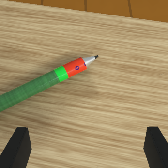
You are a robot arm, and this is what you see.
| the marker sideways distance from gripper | Left by 6 cm |
